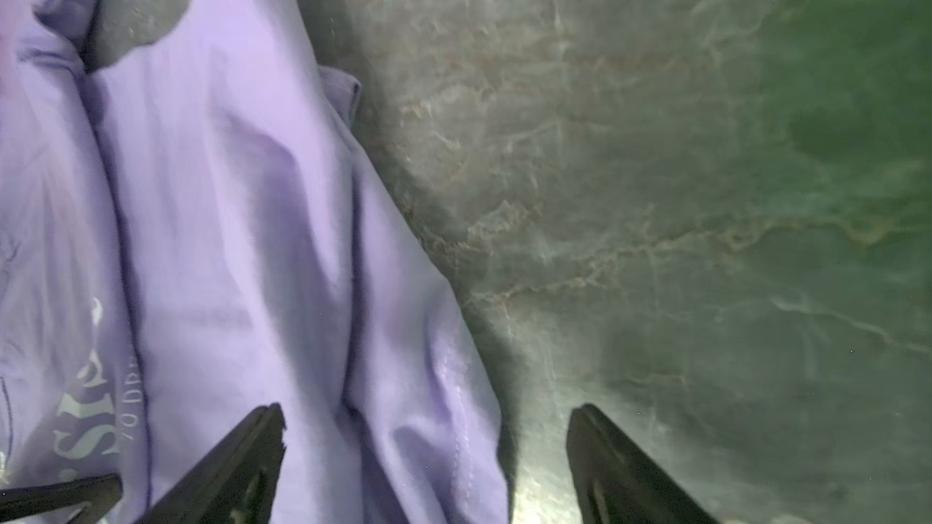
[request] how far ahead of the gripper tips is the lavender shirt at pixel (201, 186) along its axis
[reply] Approximately 10.6 centimetres.
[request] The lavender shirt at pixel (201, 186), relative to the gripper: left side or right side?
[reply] Pretty sure it's left.
